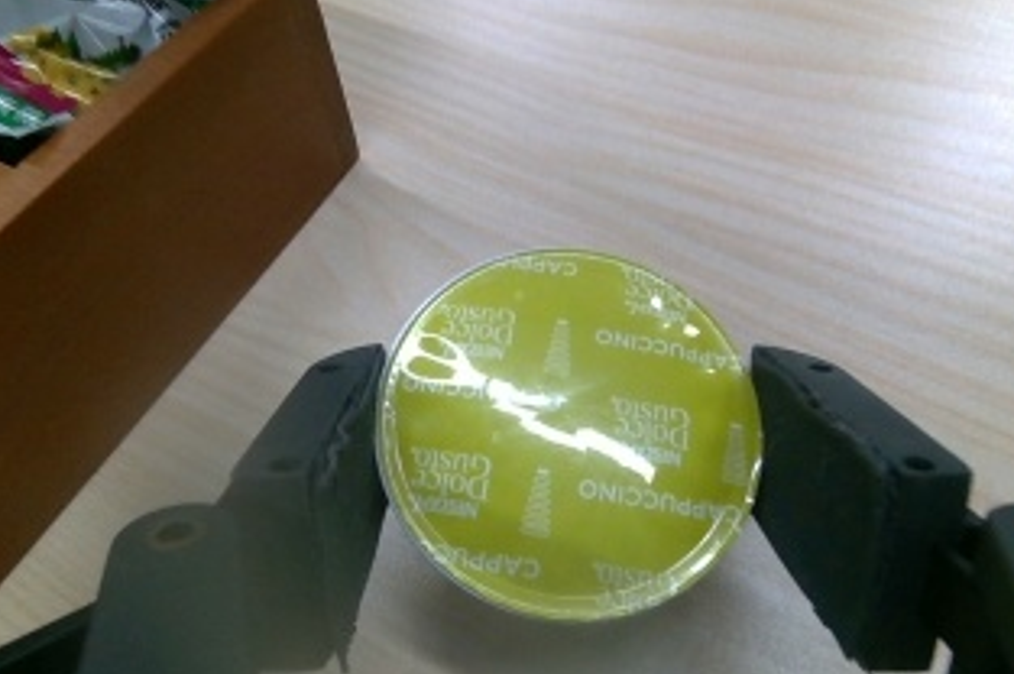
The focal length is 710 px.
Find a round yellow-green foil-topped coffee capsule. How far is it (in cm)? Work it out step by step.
Pixel: (568, 429)
Opposite edges: (379, 404), (757, 466)
Span in the image = √((757 − 379)² + (466 − 404)²) = 383 px
Physical span ≈ 4.7 cm
Distance = focal length × physical span ÷ span in the image = 710 × 4.7 ÷ 383 = 8.7 cm
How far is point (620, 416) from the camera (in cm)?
8.6
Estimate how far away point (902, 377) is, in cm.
14.0
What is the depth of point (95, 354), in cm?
12.5
